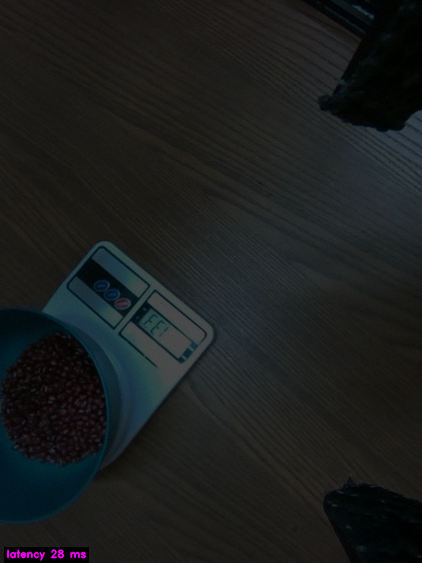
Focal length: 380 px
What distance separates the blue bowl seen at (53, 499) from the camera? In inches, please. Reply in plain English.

From where the picture was taken, the blue bowl seen at (53, 499) is about 11.4 in away.

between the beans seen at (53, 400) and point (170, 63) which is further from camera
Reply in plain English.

Of the two, the beans seen at (53, 400) and point (170, 63), the farther is point (170, 63).

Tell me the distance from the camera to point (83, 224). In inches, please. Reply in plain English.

Point (83, 224) sits 16.1 in from the camera.

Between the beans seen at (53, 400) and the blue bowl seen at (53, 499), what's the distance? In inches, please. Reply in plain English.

The blue bowl seen at (53, 499) lies at a distance from the beans seen at (53, 400) of about 3.1 in.

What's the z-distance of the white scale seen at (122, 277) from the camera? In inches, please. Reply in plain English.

The camera sees the white scale seen at (122, 277) at a depth of 14.8 in.

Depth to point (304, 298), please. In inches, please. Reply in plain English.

The distance from the camera to point (304, 298) comes out to 14.1 in.

